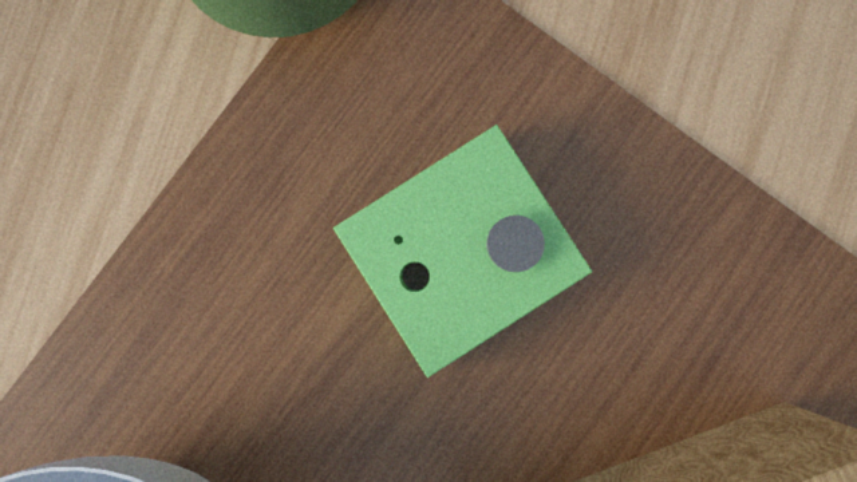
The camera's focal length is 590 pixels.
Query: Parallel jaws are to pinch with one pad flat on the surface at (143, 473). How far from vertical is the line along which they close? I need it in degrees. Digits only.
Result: 84
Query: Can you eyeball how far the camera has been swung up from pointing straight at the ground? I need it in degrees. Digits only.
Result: 3
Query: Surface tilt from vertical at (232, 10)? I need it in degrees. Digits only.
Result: 0
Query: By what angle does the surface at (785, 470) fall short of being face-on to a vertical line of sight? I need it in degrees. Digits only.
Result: 90
